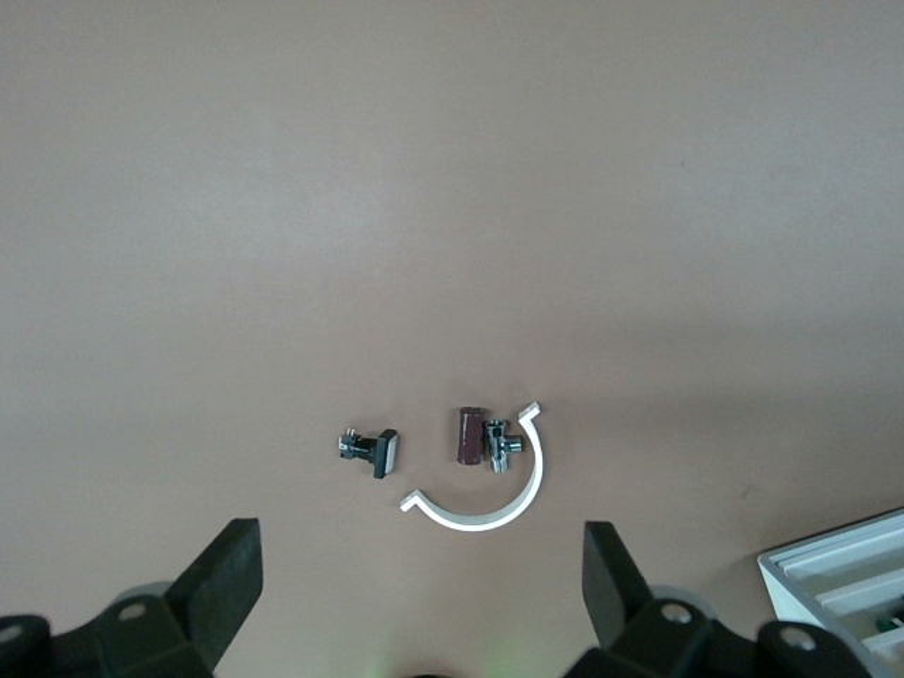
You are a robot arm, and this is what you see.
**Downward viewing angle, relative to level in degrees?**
roughly 81°

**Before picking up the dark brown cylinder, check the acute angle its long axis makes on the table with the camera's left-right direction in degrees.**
roughly 90°

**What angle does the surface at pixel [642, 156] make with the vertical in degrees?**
roughly 90°

